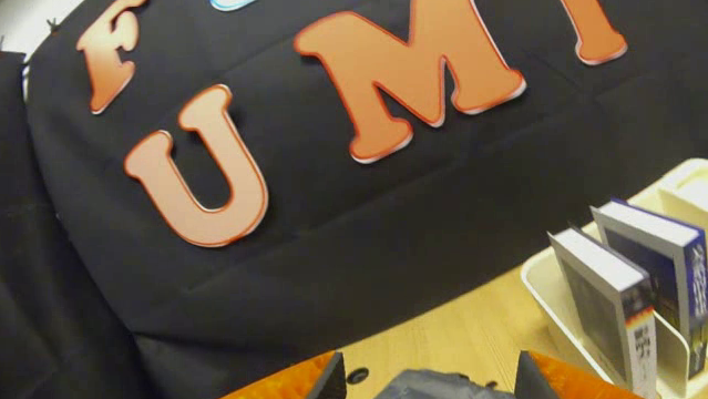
**Find the distance between point (222, 226) and the camera.
1) 36.0 cm
2) 72.5 cm**
2

**How far away from the viewer does point (127, 206) sit?
1) 112.2 cm
2) 48.1 cm
3) 73.4 cm
4) 31.5 cm**
3

**Work out how far point (514, 106) is from the camera's viewpoint.
1) 14.5 cm
2) 63.0 cm
3) 30.2 cm
4) 6.9 cm**
2

**i need the depth for point (539, 82)
1) 33.6 cm
2) 60.8 cm
3) 18.5 cm
4) 10.2 cm**
2

